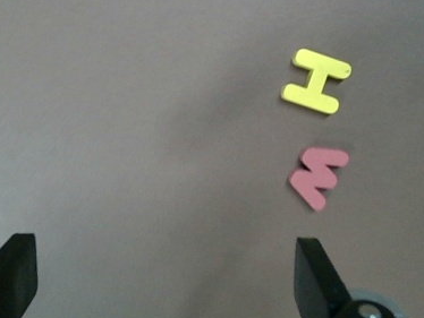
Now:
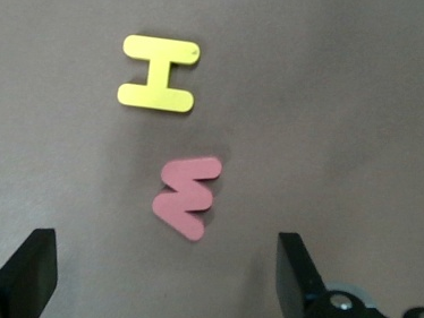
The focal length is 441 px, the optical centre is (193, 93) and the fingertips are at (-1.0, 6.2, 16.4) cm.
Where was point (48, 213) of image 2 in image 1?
[196, 179]
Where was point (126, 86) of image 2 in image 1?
[291, 86]
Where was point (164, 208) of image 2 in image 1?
[299, 182]
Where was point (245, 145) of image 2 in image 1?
[369, 145]
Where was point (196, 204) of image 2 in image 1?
[323, 183]
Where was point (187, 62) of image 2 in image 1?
[340, 77]
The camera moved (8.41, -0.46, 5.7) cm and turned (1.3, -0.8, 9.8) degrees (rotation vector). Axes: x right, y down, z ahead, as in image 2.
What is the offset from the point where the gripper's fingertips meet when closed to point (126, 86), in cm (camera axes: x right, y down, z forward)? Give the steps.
In image 1: (291, 86)
Lens distortion: small
With the camera's turn undone = (291, 86) rotated by (-1.3, 0.8, -9.8) degrees = (296, 79)
Disparity in x = 296 − 126 = 170 px
Pixels from centre = 296 − 193 = 103 px
Depth = (focal length × move right − pixels from centre × move ahead) ÷ disparity = (441 × 8.41 − 103 × 5.7) ÷ 170 = (3708.81 − 587.1) ÷ 170 = 3121.71 ÷ 170 = 18.4 cm
Right of the camera = (x − centre x) × depth ÷ focal length = (126 − 193) × 18.4 ÷ 441 = -2.8 cm
Down from the camera = (y − centre y) × depth ÷ focal length = (86 − 93) × 18.4 ÷ 441 = -0.3 cm
From the fingertips = (right, down, depth) − fingertips = (-2.8, -0.3, 18.4) − (-1.0, 6.2, 16.4) = (-1.8, -6.5, 2.0) cm
Would the fingertips close on that exact spot? no
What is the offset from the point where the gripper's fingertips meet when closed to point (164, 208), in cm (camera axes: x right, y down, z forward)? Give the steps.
In image 1: (299, 182)
Lens distortion: small
With the camera's turn undone = (299, 182) rotated by (-1.3, 0.8, -9.8) degrees = (321, 173)
Disparity in x = 321 − 164 = 157 px
Pixels from centre = 321 − 193 = 128 px
Depth = (focal length × move right − pixels from centre × move ahead) ÷ disparity = (441 × 8.41 − 128 × 5.7) ÷ 157 = (3708.81 − 729.6) ÷ 157 = 2979.21 ÷ 157 = 19.0 cm
Right of the camera = (x − centre x) × depth ÷ focal length = (164 − 193) × 19.0 ÷ 441 = -1.2 cm
Down from the camera = (y − centre y) × depth ÷ focal length = (208 − 93) × 19.0 ÷ 441 = 5.0 cm
From the fingertips = (right, down, depth) − fingertips = (-1.2, 5.0, 19.0) − (-1.0, 6.2, 16.4) = (-0.2, -1.2, 2.6) cm
Would the fingertips close on that exact spot? no
